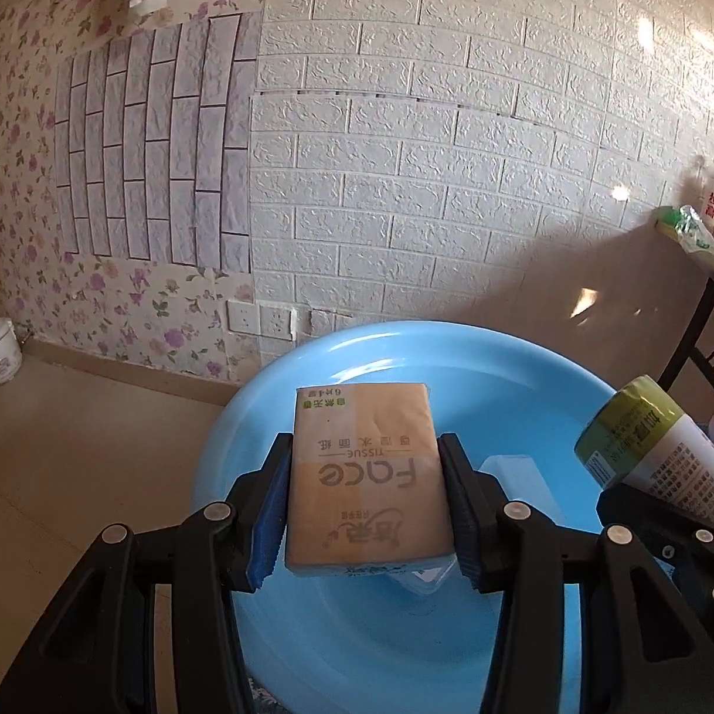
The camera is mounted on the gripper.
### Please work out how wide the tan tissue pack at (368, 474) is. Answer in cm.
About 4.4 cm, judging by the image.

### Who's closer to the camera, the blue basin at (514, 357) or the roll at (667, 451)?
The roll, it seems.

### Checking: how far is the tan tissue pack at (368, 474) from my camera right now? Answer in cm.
It's about 9.9 cm away.

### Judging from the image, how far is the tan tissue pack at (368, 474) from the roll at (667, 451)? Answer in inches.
4.1 in or so.

